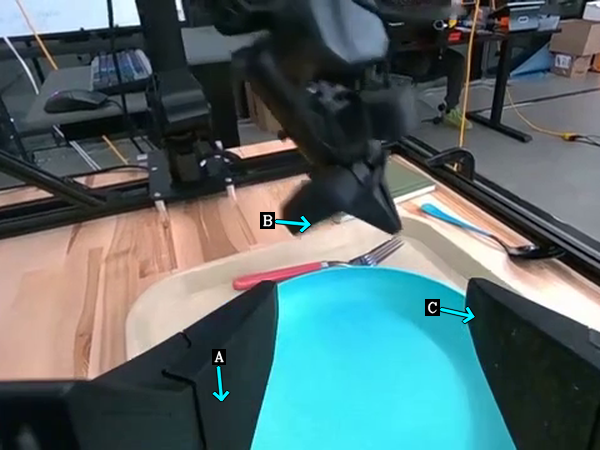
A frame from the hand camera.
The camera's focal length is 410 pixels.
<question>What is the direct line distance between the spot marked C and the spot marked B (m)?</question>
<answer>0.255 meters</answer>
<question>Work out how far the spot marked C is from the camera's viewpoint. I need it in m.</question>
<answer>0.098 meters</answer>
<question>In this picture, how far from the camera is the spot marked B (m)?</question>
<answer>0.350 meters</answer>
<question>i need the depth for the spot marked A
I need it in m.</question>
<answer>0.069 meters</answer>
